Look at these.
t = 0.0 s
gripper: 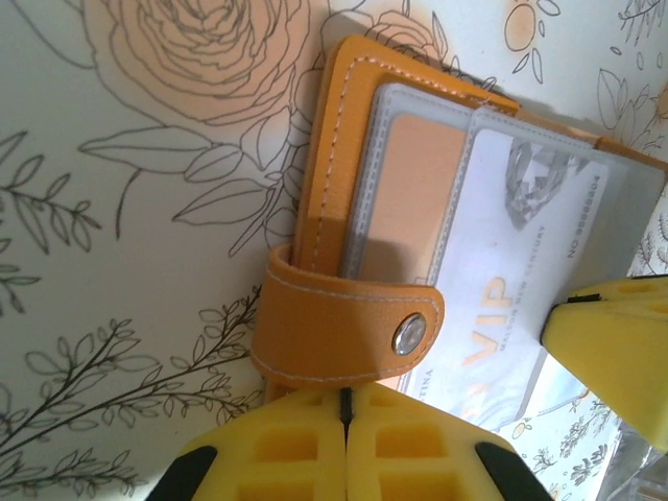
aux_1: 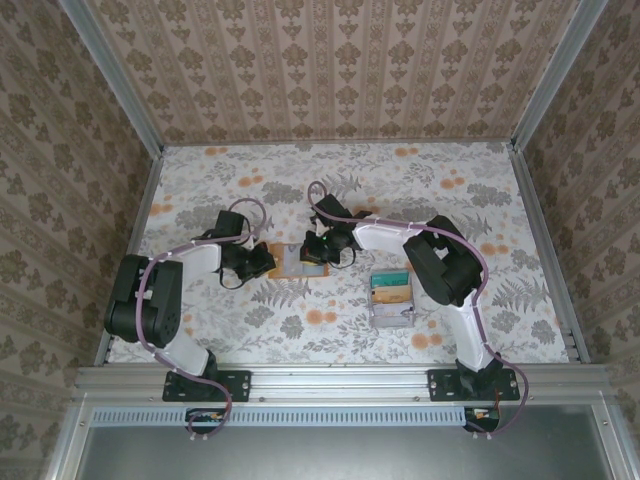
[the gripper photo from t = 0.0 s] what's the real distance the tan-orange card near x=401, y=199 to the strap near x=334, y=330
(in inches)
1.3 inches.
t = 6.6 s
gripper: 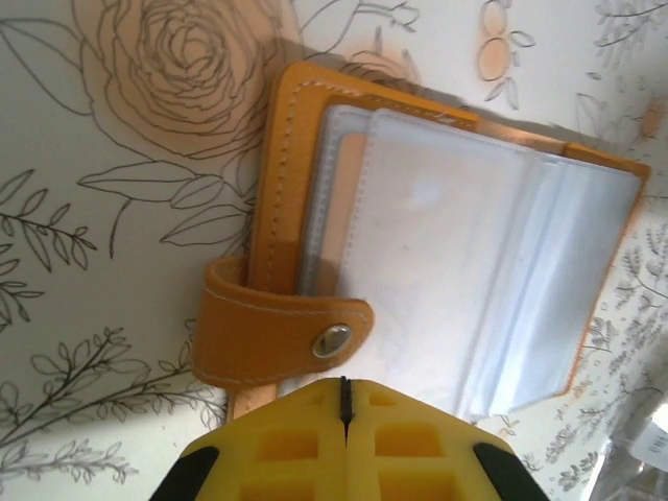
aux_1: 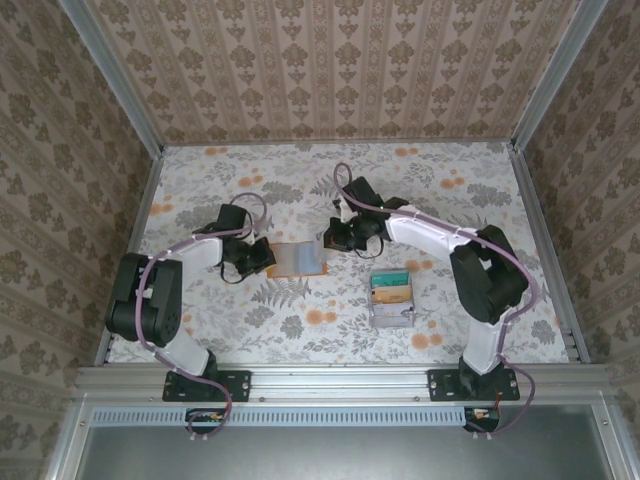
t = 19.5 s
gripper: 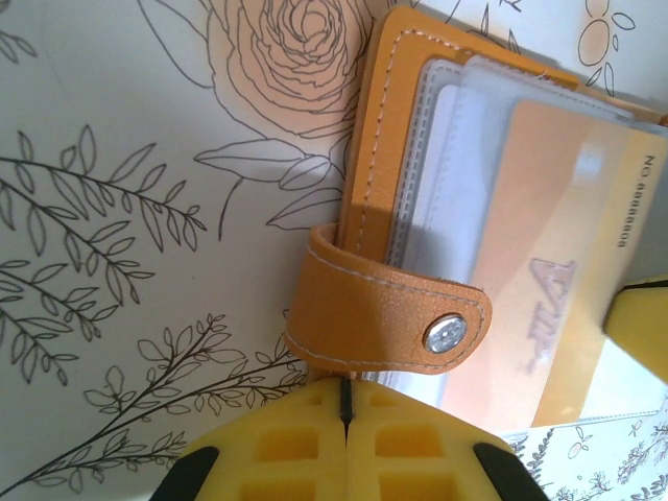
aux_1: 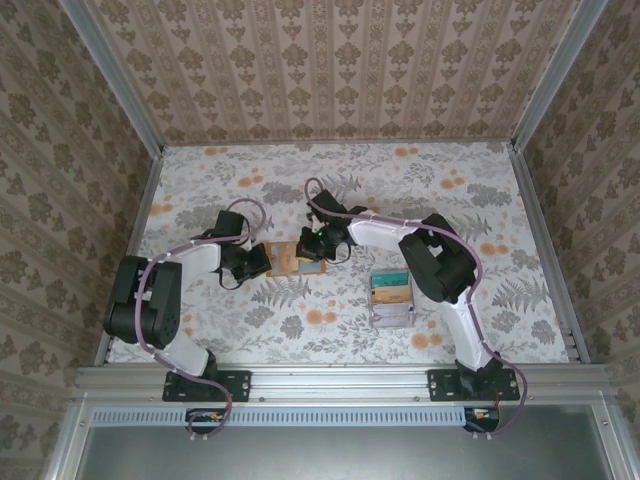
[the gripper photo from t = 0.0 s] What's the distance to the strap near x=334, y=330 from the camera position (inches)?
2.9 inches.
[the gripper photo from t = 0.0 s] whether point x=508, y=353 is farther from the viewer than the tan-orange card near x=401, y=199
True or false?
True.
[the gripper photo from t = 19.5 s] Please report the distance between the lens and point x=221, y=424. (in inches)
3.4 inches.
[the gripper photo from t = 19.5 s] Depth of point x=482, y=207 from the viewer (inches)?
3.5 inches.
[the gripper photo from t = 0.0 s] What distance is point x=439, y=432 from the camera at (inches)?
2.7 inches.
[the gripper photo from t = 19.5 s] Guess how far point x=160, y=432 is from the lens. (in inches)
3.1 inches.
